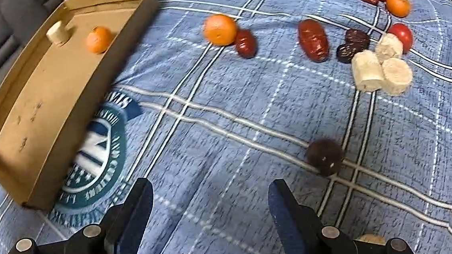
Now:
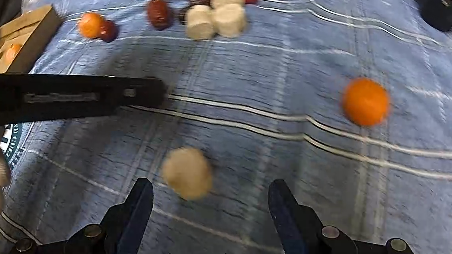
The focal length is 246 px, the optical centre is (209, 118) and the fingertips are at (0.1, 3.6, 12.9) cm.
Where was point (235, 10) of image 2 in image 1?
[404, 70]
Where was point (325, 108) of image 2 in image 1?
out of view
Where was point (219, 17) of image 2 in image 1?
[391, 75]
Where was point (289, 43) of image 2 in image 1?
[440, 119]
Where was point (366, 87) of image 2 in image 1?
out of view
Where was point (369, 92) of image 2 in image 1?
out of view
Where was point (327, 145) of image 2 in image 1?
out of view
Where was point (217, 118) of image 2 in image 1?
[386, 196]
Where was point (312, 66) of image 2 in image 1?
out of view
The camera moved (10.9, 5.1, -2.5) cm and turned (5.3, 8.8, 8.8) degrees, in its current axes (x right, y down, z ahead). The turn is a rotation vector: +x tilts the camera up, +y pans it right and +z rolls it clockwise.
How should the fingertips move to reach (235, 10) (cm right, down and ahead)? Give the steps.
In image 1: (404, 70)
Lens distortion: too large to triangulate
Depth ≈ 21.0 cm
Right of the camera ≈ 2.4 cm
Down from the camera ≈ -10.0 cm
Offset = (right, down, depth) - fingertips = (2.4, -10.0, 21.0) - (0.1, 3.6, 12.9) = (2.3, -13.6, 8.1) cm
Would the fingertips close on that exact spot? no
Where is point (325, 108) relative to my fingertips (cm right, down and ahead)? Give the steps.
In image 1: out of view, so can't triangulate
Depth ≈ 16.1 cm
Right of the camera ≈ 8.3 cm
Down from the camera ≈ -0.7 cm
Offset = (right, down, depth) - fingertips = (8.3, -0.7, 16.1) - (0.1, 3.6, 12.9) = (8.2, -4.3, 3.2) cm
Would the fingertips close on that exact spot? no
